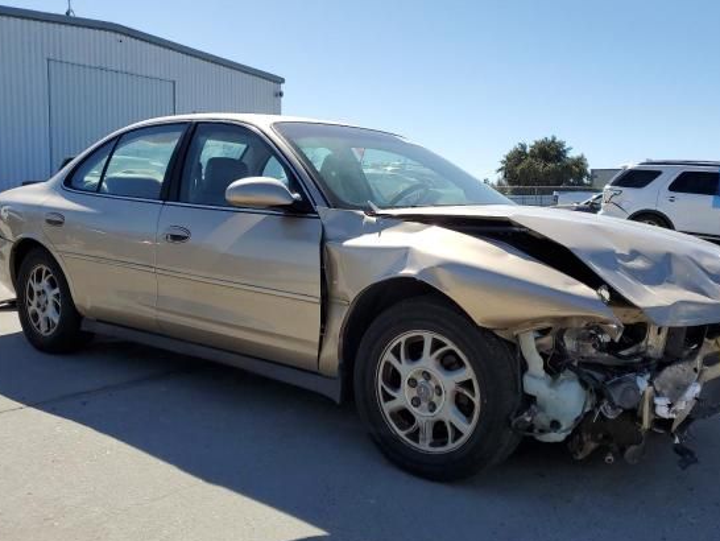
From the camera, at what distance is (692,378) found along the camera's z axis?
9.62 ft

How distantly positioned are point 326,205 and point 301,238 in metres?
0.21

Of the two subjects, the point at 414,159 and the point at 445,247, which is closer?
the point at 445,247

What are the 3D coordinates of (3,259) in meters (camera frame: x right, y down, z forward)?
(-2.65, -0.08, 5.45)

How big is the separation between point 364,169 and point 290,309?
94cm

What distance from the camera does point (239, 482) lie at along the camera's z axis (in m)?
3.19

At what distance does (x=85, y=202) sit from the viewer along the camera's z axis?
4.87m

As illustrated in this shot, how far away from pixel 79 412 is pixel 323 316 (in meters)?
1.59

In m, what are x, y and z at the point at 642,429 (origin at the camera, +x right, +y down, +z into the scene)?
(1.12, 0.63, 2.81)

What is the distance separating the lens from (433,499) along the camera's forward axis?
9.89ft

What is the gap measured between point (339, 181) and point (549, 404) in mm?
1609

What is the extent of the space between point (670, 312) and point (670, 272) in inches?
11.9

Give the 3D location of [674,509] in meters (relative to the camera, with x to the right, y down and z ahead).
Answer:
(1.31, 1.00, 2.97)

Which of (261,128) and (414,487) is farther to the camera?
(261,128)

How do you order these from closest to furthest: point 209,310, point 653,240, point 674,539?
point 674,539 < point 653,240 < point 209,310

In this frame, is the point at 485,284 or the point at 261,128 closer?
the point at 485,284

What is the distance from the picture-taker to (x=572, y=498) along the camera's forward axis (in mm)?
3063

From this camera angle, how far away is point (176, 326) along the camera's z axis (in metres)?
4.26

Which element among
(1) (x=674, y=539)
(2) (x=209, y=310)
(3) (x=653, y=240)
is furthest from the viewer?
(2) (x=209, y=310)

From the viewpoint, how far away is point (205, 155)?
435 cm

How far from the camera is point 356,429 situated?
386 cm

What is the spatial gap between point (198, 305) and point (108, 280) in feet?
2.91

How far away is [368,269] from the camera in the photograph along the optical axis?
3280mm
